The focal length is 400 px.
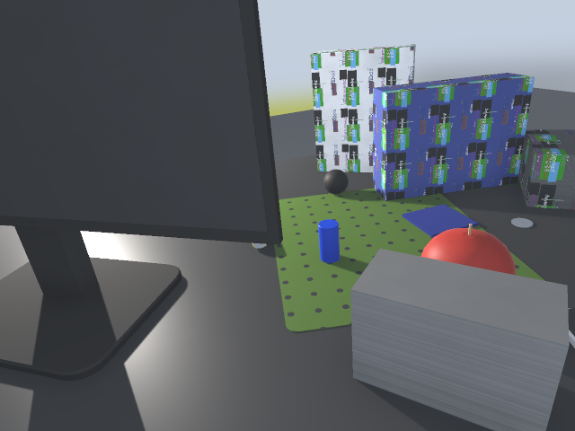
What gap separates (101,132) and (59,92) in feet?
0.137

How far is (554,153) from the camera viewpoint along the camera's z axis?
0.512 metres

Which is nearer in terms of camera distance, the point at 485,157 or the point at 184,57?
the point at 184,57

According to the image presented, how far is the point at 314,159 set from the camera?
32.49 inches

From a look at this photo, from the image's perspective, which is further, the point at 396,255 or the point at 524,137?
the point at 524,137

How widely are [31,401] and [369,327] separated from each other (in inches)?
10.80

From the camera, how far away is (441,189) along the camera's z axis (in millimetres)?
609

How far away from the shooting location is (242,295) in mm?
425

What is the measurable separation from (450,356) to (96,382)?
278 mm

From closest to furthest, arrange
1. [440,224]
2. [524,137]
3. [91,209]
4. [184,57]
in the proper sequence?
[184,57] → [91,209] → [440,224] → [524,137]

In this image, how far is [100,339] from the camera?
36.7cm

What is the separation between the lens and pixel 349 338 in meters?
0.355

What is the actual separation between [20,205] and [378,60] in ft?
1.737

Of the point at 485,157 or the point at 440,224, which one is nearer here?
the point at 440,224

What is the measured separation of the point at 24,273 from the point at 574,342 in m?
0.573

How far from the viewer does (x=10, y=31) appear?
0.298 meters

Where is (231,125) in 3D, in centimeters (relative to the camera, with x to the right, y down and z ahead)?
(-3.9, -6.3, 28.0)

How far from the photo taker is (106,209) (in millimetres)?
349

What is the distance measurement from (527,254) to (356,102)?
362 millimetres

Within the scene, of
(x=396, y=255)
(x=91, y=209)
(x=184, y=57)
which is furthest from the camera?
(x=91, y=209)

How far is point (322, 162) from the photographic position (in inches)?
29.33

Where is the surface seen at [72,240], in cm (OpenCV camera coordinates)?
(-21.9, 2.5, 41.1)

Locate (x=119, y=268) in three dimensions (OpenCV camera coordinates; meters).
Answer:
(-0.199, 0.063, 0.478)
